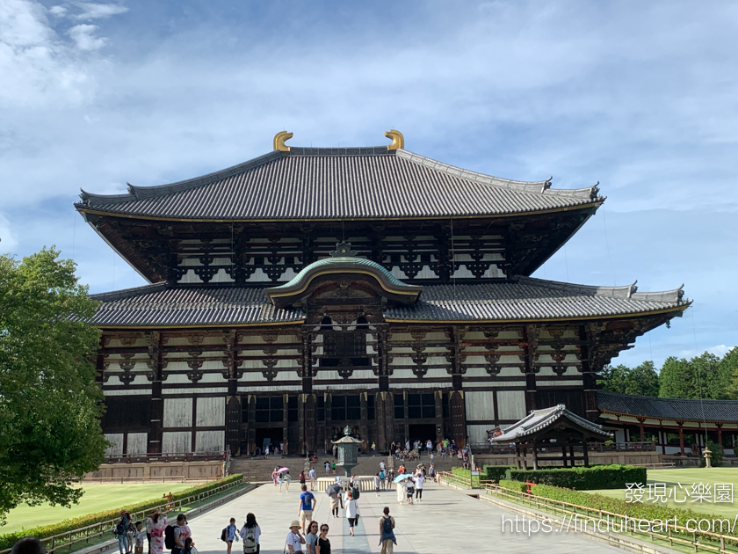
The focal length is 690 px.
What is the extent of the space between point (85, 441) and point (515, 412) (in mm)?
27416

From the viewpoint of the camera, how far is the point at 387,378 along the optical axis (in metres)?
40.6

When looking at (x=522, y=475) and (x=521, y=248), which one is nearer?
(x=522, y=475)

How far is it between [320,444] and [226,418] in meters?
5.59

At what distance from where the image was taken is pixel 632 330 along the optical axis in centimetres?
4138

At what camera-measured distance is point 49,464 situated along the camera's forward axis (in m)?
18.1

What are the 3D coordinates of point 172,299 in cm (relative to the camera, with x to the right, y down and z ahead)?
(-1213, 138, 4281)

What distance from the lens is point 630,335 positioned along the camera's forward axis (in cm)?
4178

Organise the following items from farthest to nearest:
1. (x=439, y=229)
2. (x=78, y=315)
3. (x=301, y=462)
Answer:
1. (x=439, y=229)
2. (x=301, y=462)
3. (x=78, y=315)

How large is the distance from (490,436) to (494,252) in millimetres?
12848

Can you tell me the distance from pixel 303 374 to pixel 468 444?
33.8 ft

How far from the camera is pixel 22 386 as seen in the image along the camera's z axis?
1741 centimetres

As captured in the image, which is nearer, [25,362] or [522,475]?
[25,362]

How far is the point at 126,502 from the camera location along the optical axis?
91.1 ft

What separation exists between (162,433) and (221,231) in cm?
1319

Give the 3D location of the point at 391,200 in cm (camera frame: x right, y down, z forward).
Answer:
(154, -521, 4750)

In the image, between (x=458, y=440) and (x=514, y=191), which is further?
(x=514, y=191)

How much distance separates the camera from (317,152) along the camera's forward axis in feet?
191

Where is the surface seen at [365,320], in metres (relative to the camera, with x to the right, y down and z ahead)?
(-0.19, 2.62, 41.75)

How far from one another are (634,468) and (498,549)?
53.8ft

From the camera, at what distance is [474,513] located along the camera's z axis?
2311 centimetres

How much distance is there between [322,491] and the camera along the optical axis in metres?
32.8

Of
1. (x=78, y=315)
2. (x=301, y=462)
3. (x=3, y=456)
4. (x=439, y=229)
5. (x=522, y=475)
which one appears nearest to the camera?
(x=3, y=456)
